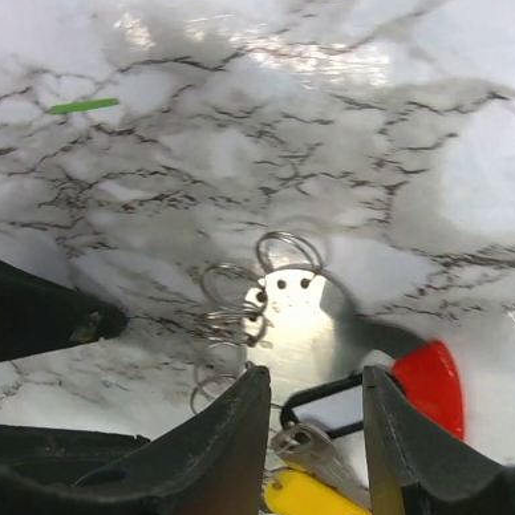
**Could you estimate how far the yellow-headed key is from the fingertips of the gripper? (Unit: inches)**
Approximately 3.2 in.

